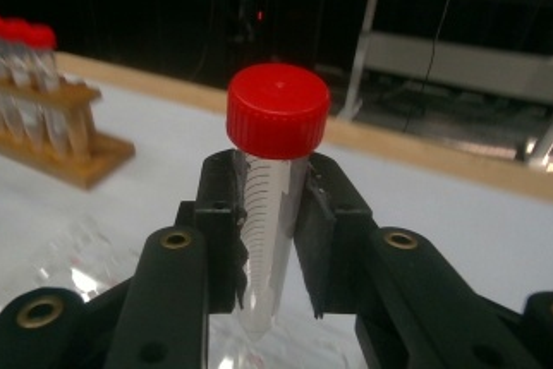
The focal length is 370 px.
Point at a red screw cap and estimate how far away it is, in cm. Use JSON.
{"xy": [279, 100], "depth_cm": 6.2}
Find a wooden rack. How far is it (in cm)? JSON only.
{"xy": [100, 150], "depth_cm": 35.9}
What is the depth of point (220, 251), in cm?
7.5
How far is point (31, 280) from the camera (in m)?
0.253
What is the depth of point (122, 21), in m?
1.547
